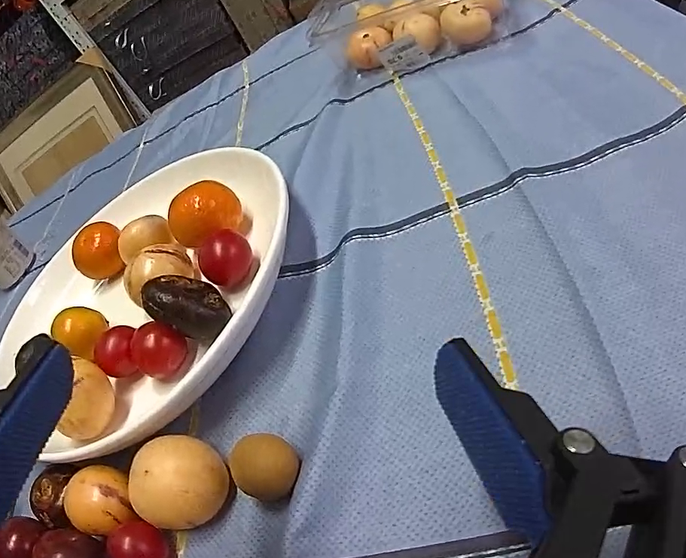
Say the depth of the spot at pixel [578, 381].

156 millimetres

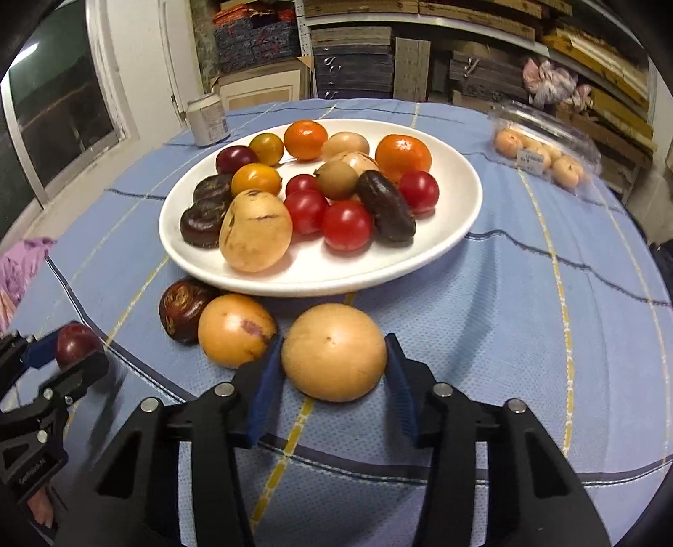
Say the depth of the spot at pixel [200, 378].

122 millimetres

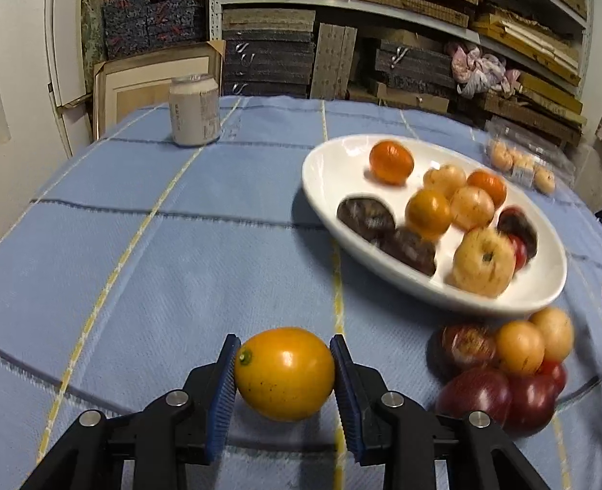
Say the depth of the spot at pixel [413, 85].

1126 millimetres

